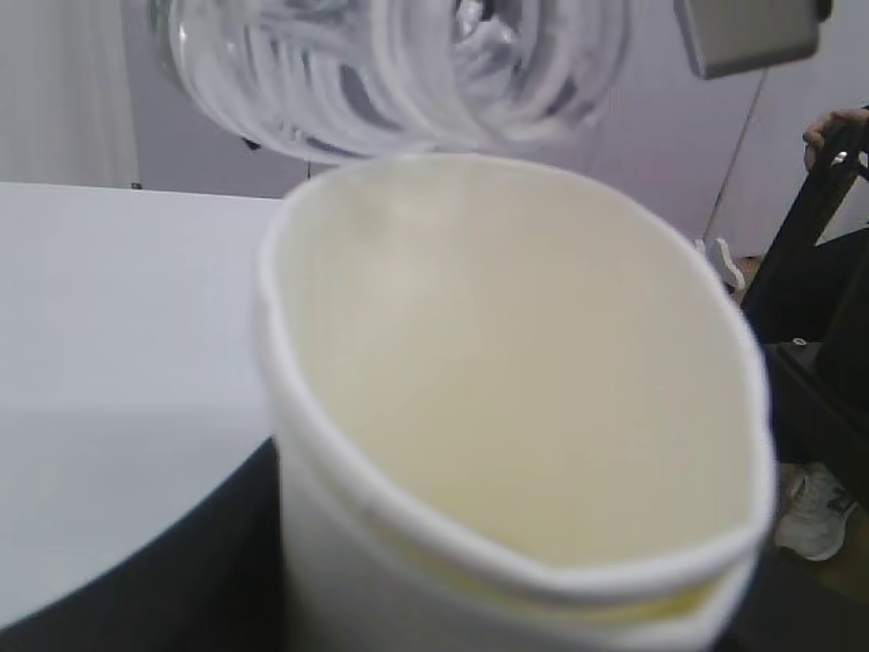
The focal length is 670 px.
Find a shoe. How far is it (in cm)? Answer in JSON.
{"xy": [809, 530], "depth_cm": 119.4}
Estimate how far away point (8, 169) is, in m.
1.05
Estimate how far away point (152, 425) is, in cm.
30.1
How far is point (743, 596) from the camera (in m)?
0.07
